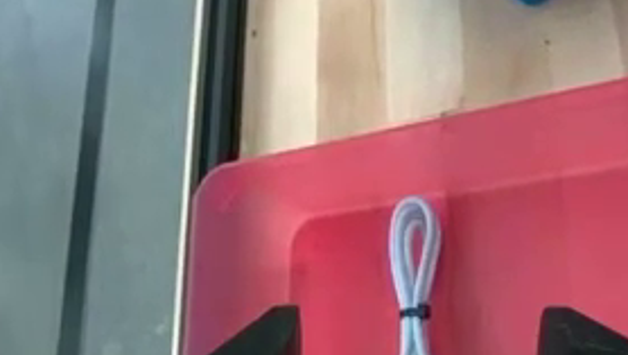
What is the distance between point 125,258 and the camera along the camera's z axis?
67.05 inches

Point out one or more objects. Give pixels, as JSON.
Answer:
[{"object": "white cable", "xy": [416, 328]}]

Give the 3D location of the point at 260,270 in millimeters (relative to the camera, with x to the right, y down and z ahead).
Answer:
(-28, 50, 392)

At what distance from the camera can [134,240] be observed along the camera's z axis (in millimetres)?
1707

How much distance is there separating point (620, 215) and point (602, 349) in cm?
23.9

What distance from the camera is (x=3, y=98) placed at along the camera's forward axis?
2.155 m

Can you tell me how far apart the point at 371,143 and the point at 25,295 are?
5.597 ft

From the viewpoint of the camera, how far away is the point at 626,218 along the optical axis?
0.303 meters

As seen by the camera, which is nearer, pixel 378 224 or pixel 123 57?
pixel 378 224

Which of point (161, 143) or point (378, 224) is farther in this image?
point (161, 143)

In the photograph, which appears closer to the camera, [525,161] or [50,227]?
[525,161]

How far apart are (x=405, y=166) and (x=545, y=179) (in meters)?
0.068

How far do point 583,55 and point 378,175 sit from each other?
0.369 feet

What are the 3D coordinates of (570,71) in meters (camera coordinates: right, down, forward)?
(0.120, -0.049, 0.338)

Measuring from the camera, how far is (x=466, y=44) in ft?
1.221

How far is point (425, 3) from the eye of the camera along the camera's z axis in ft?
1.291

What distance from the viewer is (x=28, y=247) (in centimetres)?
190.5

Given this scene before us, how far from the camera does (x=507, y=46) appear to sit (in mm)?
359
